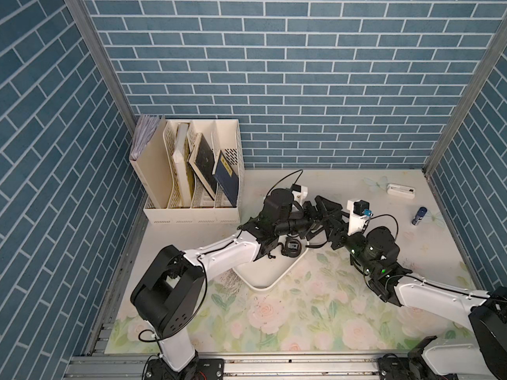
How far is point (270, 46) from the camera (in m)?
0.877
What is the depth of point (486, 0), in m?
0.791
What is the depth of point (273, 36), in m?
0.857
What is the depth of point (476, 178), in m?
0.980
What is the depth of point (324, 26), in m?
0.835
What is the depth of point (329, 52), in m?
0.891
